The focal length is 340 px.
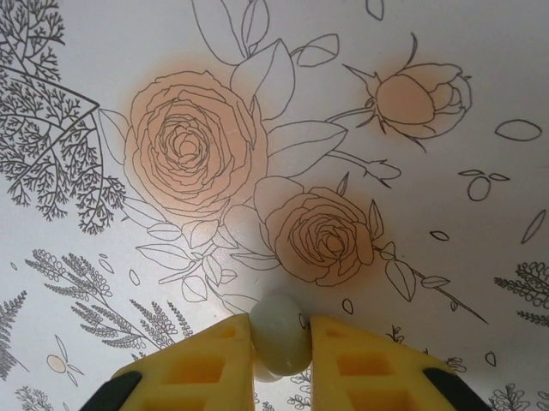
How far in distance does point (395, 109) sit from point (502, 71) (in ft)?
0.070

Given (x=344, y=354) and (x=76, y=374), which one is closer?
(x=344, y=354)

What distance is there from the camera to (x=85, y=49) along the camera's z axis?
88 mm

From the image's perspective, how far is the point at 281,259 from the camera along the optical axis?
9.1cm

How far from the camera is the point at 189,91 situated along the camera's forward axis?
84 mm

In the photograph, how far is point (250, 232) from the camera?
91 millimetres

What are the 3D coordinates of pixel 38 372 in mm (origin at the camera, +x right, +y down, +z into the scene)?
(-94, 66, 130)

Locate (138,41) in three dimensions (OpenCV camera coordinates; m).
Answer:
(-0.035, -0.041, 0.084)

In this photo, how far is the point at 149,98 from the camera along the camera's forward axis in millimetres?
87

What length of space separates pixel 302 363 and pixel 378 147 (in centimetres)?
5.8

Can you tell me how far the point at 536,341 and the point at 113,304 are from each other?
121mm

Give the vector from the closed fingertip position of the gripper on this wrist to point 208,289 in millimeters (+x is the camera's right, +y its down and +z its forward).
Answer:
(-22, -10, 6)

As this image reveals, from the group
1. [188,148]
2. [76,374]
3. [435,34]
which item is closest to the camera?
[435,34]

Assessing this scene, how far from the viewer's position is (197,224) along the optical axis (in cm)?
9.4

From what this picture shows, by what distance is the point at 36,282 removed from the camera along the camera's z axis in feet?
0.382

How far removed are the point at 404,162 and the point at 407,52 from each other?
23 millimetres

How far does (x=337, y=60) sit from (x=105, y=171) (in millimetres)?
71

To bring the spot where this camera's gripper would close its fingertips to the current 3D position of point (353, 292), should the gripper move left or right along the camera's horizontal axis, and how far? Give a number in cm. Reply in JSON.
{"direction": "right", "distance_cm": 1.9}

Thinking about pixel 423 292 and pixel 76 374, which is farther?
pixel 76 374

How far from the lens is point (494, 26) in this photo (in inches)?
2.58

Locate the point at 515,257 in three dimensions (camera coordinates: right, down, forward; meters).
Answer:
(0.055, 0.012, 0.076)

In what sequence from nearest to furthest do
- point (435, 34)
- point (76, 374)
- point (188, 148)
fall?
point (435, 34)
point (188, 148)
point (76, 374)

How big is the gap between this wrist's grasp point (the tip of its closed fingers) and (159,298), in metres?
0.041

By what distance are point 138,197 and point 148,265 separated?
2.1cm

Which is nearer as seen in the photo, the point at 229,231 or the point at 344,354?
the point at 344,354

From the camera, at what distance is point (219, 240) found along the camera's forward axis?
0.094 m

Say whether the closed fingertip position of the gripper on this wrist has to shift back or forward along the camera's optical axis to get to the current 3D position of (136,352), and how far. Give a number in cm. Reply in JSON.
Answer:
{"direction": "forward", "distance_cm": 2.1}
